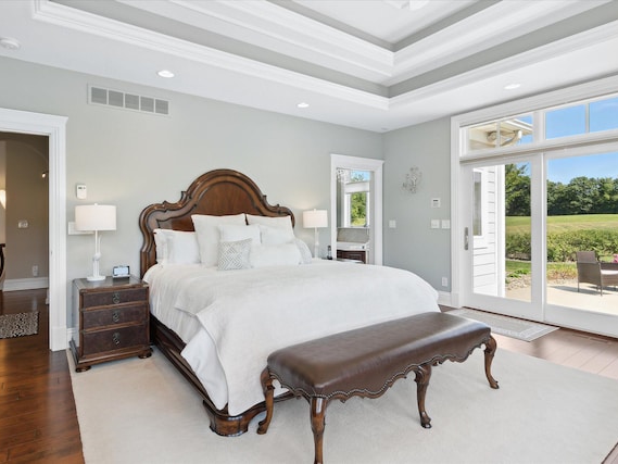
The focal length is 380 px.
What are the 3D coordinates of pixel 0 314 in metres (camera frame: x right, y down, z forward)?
(-3.88, 1.04, 4.59)

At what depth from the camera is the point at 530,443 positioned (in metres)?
2.06

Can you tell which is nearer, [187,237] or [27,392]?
[27,392]

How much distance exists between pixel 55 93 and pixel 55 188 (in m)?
0.89

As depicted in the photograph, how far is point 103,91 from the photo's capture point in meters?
3.67

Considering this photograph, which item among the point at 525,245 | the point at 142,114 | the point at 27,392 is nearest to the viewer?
the point at 27,392

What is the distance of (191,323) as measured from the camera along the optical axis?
247 cm

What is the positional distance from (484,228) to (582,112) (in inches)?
63.9

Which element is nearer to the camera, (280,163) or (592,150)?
(592,150)

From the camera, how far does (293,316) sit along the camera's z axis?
2367 millimetres

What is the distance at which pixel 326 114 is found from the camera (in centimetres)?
508

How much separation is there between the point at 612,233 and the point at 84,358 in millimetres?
5063

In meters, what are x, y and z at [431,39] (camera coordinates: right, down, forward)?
(1.29, -2.03, 4.03)

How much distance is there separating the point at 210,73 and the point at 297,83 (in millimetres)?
917

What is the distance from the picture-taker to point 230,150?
14.9ft

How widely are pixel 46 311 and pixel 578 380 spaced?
5772mm

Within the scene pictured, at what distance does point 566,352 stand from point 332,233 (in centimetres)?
306

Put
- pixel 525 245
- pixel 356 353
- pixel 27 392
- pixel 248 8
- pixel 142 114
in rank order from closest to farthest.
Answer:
1. pixel 356 353
2. pixel 27 392
3. pixel 248 8
4. pixel 142 114
5. pixel 525 245

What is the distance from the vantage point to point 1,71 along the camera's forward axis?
3204 millimetres

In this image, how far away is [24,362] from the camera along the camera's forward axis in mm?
3098

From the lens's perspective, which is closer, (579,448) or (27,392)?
(579,448)

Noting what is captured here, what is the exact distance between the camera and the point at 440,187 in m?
5.34

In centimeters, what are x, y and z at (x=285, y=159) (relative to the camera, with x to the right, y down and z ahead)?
(-33, -98, 505)
